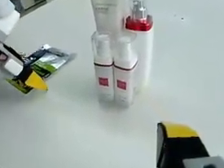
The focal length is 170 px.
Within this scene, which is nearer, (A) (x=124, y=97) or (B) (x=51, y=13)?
(A) (x=124, y=97)

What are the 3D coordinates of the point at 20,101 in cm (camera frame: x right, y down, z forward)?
(-17.1, 3.9, 29.6)

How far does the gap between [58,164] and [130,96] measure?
140mm

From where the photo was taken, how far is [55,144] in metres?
0.232

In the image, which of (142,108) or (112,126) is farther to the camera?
(142,108)

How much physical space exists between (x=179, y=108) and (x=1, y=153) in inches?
11.40

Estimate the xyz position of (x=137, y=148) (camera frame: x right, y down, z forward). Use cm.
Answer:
(3.9, 8.9, 22.7)

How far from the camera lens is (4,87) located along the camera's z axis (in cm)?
32.4

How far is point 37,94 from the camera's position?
0.308 meters

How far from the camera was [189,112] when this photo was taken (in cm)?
26.2

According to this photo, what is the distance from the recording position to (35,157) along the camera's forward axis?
213 millimetres

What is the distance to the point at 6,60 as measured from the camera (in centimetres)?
24.7

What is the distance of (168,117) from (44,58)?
31.8cm

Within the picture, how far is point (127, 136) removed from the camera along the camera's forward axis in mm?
242

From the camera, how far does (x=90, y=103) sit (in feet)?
0.959

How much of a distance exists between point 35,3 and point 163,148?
4.099 metres

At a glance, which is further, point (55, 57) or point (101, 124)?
point (55, 57)
